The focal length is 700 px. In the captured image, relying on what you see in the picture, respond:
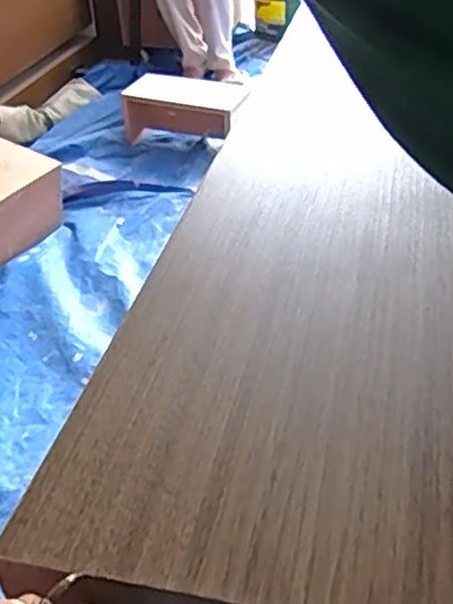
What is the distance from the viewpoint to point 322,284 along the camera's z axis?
14.11 inches

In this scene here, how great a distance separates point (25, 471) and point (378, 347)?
1068mm

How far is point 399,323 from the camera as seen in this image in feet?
1.09

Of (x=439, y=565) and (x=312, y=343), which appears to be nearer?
(x=439, y=565)

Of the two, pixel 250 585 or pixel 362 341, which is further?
pixel 362 341

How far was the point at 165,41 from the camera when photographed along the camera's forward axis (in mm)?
2561

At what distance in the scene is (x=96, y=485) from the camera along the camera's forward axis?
0.27 meters

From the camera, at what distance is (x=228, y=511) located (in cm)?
25.5

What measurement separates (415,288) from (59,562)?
8.19 inches

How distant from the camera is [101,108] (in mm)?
2275

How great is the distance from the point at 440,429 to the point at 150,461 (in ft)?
0.37

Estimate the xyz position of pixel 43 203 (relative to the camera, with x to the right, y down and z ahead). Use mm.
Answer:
(-451, -247, 1749)

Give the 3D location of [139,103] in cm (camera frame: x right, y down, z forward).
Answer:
(-27.1, -62.1, 216.6)

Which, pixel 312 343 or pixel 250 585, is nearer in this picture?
pixel 250 585

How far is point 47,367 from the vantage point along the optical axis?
144.8cm

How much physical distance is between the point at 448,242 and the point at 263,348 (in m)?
0.13

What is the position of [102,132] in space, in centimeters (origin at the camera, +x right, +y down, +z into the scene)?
(-38.7, -53.8, 219.2)

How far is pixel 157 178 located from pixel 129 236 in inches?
10.02

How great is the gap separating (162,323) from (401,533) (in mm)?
148

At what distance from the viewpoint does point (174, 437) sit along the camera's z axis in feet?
0.93

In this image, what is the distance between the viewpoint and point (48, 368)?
56.95 inches
